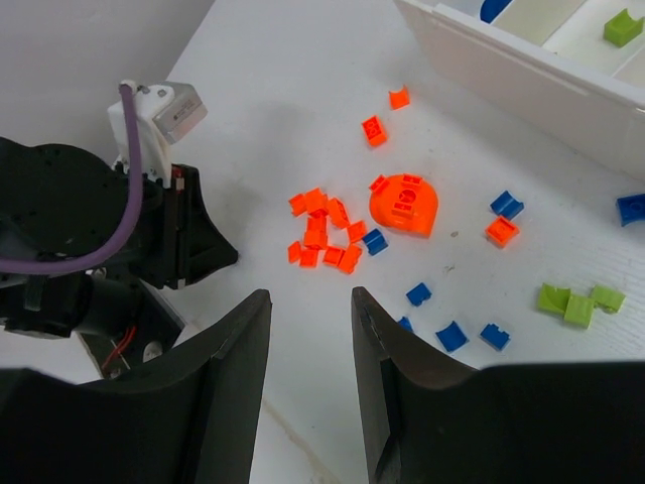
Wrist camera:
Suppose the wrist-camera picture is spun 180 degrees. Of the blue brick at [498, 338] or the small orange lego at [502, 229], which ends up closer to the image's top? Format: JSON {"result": "the blue brick"}
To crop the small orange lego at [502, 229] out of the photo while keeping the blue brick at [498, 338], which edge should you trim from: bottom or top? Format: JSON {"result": "top"}
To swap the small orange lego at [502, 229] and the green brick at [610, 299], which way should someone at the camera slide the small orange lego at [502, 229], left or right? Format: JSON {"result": "right"}
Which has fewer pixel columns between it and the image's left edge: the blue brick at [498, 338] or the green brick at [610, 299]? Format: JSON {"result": "the blue brick"}
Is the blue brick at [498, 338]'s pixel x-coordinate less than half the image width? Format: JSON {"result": "no"}
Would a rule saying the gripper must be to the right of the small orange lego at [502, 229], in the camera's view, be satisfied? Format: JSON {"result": "no"}
